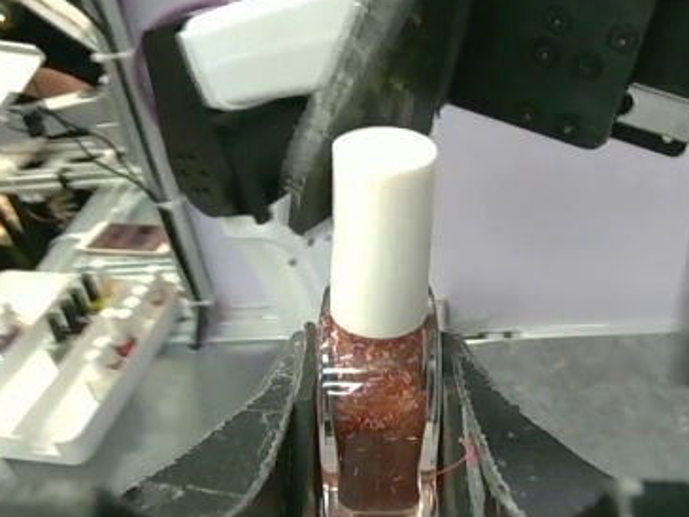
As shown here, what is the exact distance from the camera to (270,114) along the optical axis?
452mm

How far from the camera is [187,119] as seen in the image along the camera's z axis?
1.493 ft

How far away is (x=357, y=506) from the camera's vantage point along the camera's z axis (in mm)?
123

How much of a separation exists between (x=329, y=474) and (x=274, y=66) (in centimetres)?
32.1

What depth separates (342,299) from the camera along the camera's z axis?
0.387 ft

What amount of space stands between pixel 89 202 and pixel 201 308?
0.436 meters

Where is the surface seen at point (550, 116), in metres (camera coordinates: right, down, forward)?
(0.049, -0.034, 0.174)

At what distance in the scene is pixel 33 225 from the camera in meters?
1.405

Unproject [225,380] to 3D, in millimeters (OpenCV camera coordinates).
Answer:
(-134, 138, 851)

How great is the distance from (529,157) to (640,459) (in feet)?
1.051

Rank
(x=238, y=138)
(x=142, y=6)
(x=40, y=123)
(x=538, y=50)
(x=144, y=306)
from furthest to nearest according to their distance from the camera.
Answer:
1. (x=144, y=306)
2. (x=40, y=123)
3. (x=142, y=6)
4. (x=238, y=138)
5. (x=538, y=50)

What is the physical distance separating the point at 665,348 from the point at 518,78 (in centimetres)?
69.2

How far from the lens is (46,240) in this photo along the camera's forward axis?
1405mm

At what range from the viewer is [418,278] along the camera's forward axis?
116 millimetres

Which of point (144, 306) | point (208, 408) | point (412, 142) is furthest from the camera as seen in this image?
point (144, 306)

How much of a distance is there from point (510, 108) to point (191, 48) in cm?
28.7

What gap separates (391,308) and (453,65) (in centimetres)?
8.6

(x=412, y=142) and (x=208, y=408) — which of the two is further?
(x=208, y=408)

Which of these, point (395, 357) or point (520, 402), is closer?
point (395, 357)

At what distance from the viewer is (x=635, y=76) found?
0.541 ft

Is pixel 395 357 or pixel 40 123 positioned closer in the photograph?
pixel 395 357

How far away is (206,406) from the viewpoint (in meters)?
0.821

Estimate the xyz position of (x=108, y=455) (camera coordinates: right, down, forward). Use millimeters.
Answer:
(-244, 205, 785)
